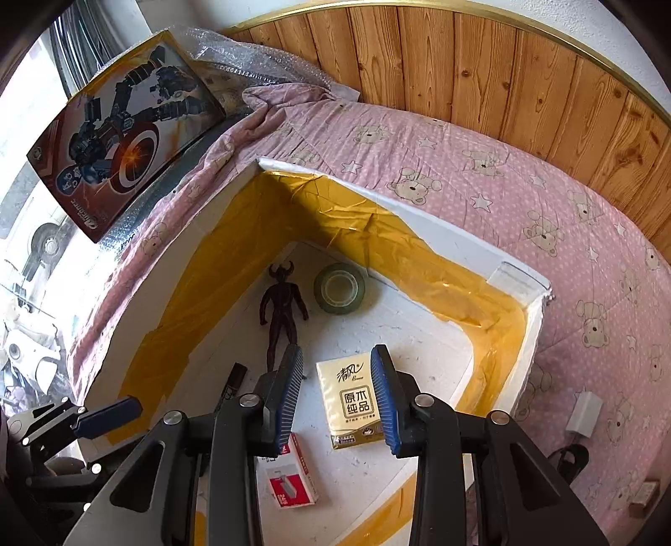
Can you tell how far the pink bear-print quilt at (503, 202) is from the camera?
about 264 mm

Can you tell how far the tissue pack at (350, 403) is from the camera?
about 181 mm

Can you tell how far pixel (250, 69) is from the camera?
about 375 mm

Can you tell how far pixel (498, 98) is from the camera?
about 259 mm

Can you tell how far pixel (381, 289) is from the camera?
about 245 mm

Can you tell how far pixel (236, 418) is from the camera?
about 69 mm

